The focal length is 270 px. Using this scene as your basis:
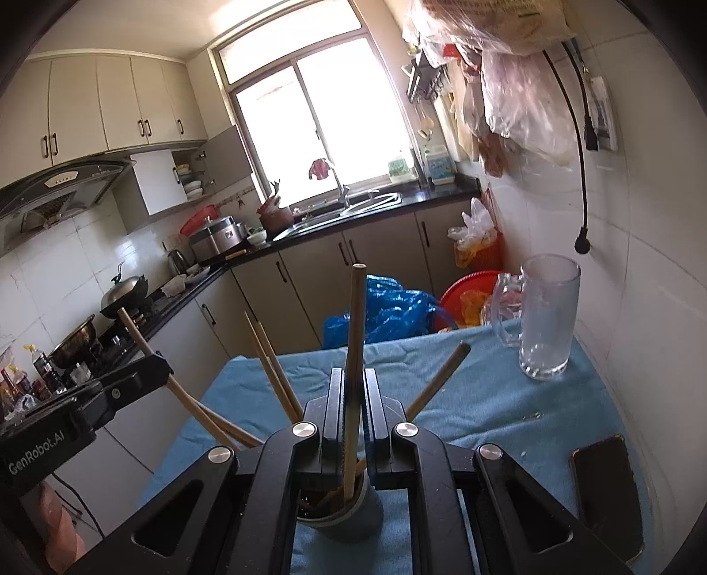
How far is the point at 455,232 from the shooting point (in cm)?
103.3

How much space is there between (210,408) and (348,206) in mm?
1446

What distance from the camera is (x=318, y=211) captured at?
178.7 centimetres

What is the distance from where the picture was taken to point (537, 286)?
25.3 cm

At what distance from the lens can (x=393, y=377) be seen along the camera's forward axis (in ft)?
1.33

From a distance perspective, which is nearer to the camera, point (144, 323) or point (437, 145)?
point (144, 323)

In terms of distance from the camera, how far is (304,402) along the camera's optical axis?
0.42 m

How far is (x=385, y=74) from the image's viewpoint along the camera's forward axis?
1300 mm

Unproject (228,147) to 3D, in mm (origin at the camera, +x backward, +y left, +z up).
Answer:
(-1632, 895, 1181)

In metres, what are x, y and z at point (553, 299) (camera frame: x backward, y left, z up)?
(-0.241, -0.231, 0.007)

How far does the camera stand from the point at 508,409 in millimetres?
279

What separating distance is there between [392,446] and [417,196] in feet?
4.65

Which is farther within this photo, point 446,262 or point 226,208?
point 226,208

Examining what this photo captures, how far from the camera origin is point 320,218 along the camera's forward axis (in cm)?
159.1

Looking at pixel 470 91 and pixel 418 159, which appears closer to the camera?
pixel 470 91

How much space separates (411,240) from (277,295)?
824mm

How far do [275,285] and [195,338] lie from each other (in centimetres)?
55.7

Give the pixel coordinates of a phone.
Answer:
(608,491)
